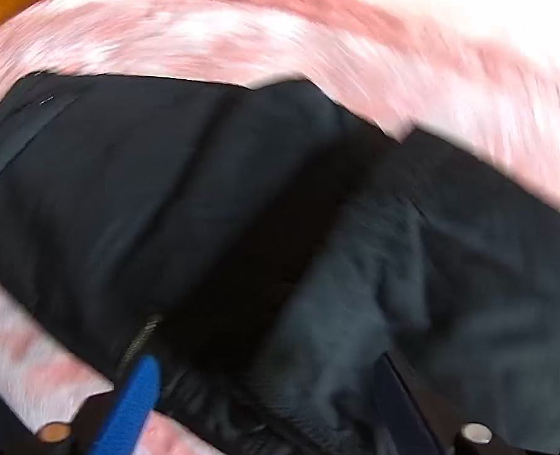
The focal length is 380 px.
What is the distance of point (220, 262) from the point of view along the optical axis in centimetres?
20.4

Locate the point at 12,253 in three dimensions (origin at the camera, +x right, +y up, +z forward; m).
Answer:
(-0.187, -0.014, 0.219)

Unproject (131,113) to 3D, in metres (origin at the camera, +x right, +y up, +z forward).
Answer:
(-0.121, 0.096, 0.289)

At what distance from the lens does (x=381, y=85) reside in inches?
13.61

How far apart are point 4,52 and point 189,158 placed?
0.561m

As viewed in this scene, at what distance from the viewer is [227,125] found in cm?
26.8

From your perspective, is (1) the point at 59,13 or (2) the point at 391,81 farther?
(1) the point at 59,13

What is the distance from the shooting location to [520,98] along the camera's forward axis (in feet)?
1.126

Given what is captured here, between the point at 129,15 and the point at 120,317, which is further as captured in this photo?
the point at 129,15

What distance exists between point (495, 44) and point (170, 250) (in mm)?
503

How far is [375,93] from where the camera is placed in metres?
0.337

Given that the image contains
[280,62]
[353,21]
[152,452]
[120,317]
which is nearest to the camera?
[152,452]

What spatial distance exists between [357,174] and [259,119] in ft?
0.286

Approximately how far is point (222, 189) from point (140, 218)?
5.5cm

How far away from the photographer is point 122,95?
30.3 centimetres

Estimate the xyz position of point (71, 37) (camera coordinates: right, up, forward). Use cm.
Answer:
(-31.5, 30.4, 47.2)

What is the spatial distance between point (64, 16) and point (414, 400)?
0.774m

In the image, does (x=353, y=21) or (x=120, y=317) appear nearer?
(x=120, y=317)

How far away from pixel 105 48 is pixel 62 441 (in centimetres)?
50.1

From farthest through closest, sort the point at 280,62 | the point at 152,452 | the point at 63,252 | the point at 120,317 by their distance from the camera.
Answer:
1. the point at 280,62
2. the point at 63,252
3. the point at 120,317
4. the point at 152,452

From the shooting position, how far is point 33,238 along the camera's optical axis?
22.5cm

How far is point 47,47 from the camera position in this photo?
0.459m

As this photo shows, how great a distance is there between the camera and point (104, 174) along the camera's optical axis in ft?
0.833
